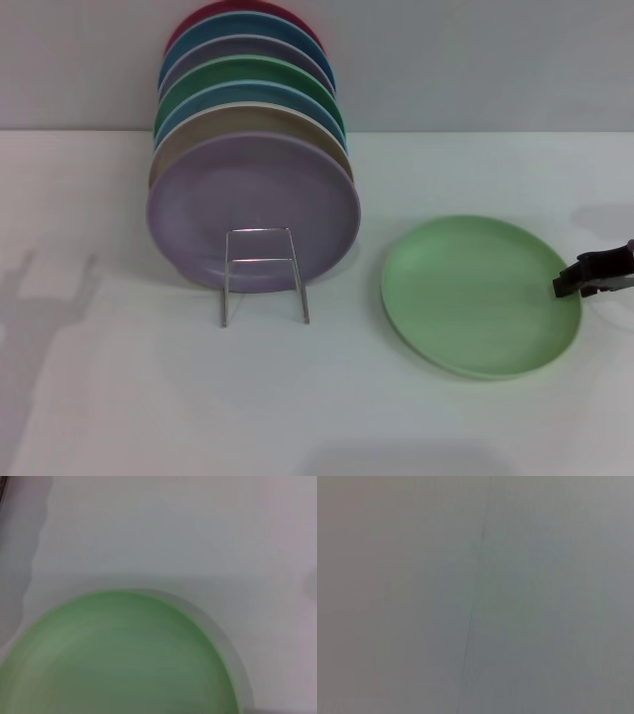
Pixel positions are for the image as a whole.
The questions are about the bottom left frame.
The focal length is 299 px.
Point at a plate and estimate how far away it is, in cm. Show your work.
Position in the image: (119, 655)
Endpoints: (10, 652), (235, 652)
Apparent size = 235 - 10 = 225 px
Physical size: about 18.2 cm
Depth = focal length * physical size / apparent size = 299 * 18.2 / 225 = 24.2 cm
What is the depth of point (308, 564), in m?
0.219
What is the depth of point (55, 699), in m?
0.238
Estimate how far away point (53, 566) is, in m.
0.291
